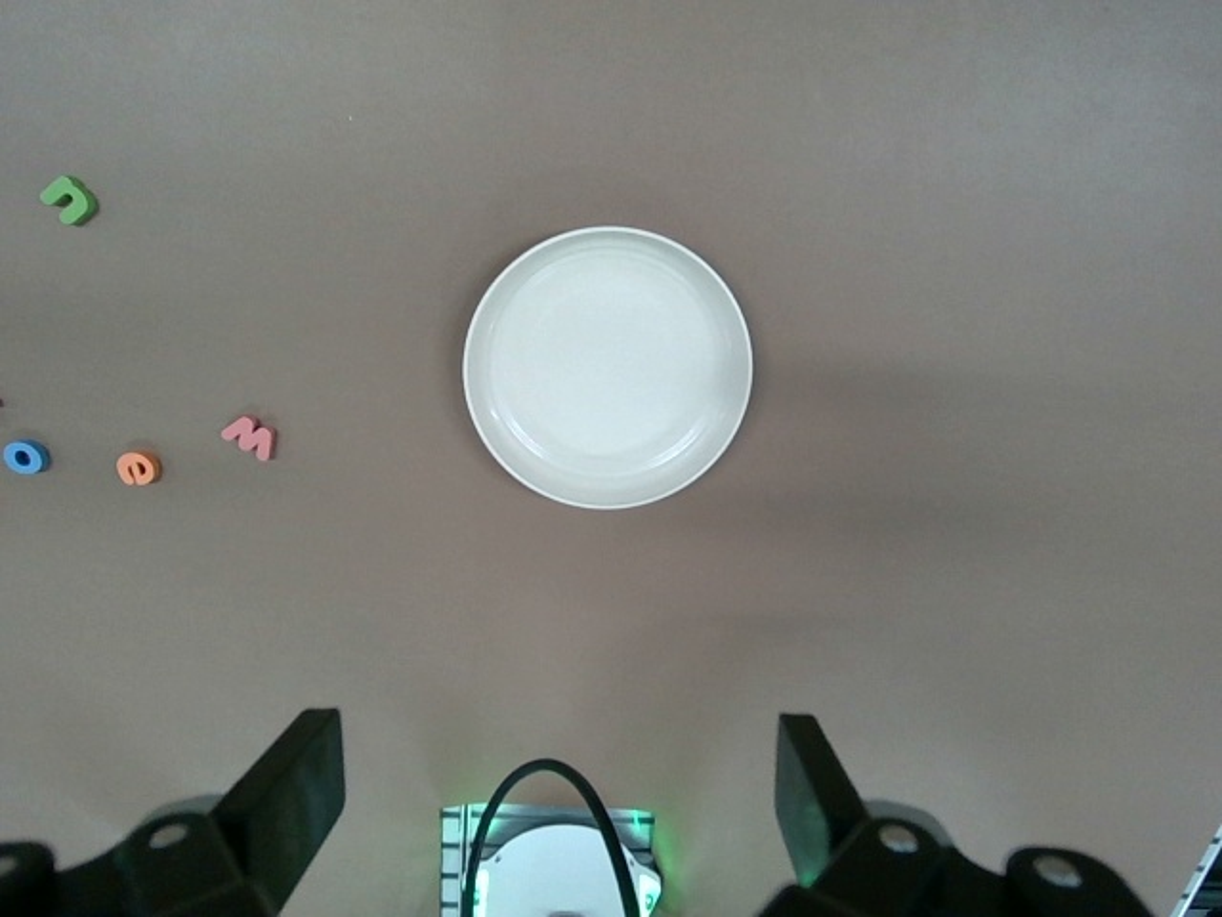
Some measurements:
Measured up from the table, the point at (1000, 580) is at 0 mm.
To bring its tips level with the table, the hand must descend 386 mm.
